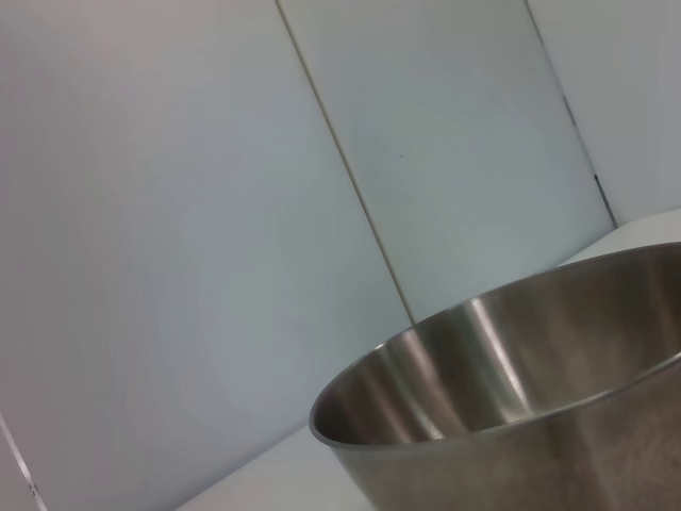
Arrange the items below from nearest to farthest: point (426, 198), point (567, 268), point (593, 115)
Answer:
point (567, 268) → point (426, 198) → point (593, 115)

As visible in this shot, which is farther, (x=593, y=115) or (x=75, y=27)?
(x=593, y=115)

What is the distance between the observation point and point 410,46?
2.494ft

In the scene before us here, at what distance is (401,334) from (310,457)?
0.656 feet

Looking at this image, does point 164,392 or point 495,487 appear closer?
point 495,487

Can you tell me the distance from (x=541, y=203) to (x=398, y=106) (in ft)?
0.839

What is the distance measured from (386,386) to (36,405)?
0.306 meters

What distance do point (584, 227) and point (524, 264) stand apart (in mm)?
139

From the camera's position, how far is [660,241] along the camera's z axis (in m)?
0.762

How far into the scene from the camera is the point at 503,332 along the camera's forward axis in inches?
15.82

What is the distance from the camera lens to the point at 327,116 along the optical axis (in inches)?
27.12

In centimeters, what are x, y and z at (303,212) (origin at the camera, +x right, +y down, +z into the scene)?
(-3.0, -4.7, 66.4)

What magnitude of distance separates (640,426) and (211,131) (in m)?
0.488

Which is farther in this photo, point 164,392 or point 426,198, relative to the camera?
point 426,198

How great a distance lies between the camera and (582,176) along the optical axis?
36.12 inches

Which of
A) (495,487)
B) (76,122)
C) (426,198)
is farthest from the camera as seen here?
(426,198)

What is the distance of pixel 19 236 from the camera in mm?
525

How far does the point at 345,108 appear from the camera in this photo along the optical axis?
702 mm

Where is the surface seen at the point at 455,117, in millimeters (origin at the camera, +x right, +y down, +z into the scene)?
(149, -171, 791)

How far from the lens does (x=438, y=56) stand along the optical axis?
0.784m

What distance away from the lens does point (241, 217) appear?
627 millimetres

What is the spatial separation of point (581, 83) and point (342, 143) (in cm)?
40.5

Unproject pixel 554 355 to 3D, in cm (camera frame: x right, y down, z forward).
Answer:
(13.2, 5.8, 38.9)
